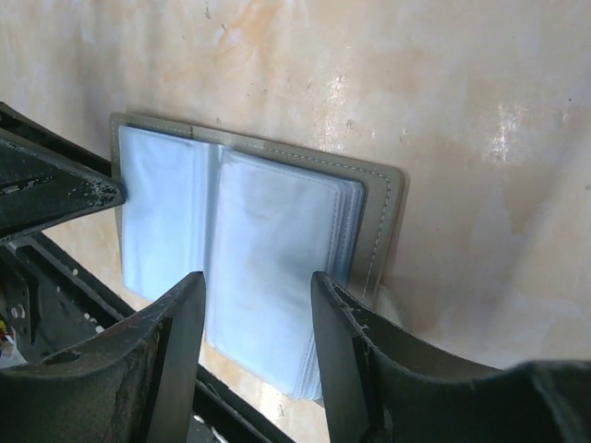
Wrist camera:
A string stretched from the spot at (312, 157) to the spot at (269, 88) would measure 34 mm.
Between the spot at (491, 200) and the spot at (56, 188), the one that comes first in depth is the spot at (491, 200).
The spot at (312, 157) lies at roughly 156 mm from the camera.
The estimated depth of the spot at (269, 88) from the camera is 161 mm.
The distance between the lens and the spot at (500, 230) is 123 mm.
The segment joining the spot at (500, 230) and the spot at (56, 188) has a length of 193 mm.
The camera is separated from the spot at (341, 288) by 123 mm.
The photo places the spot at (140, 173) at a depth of 203 mm.
